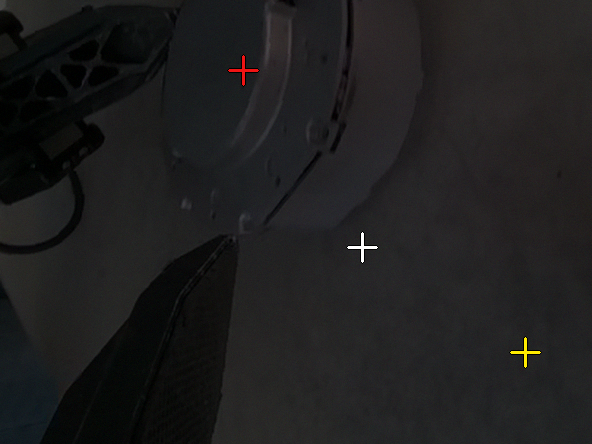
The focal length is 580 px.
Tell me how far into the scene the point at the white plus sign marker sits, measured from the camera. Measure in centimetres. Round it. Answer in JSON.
{"estimate_cm": 15}
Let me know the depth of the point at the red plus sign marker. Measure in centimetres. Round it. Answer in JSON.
{"estimate_cm": 13}
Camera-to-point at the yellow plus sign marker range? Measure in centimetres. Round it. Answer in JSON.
{"estimate_cm": 11}
